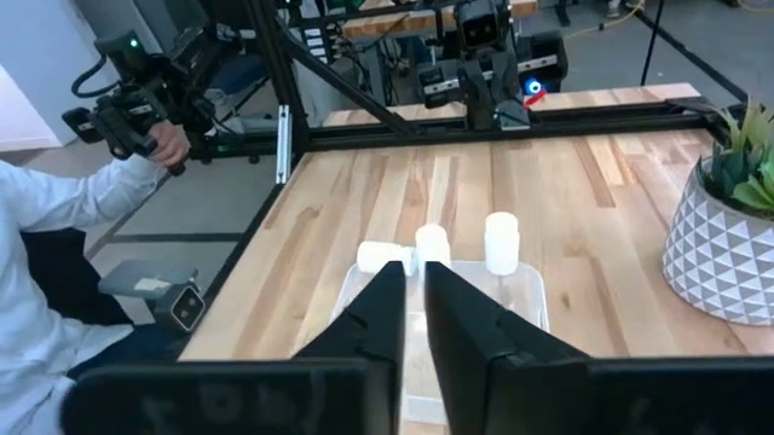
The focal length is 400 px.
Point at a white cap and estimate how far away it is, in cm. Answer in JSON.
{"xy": [501, 237], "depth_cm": 45.0}
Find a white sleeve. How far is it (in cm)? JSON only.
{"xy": [55, 203], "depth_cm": 69.1}
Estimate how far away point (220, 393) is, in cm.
3.5
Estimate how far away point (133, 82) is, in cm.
66.3
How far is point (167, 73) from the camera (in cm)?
74.3
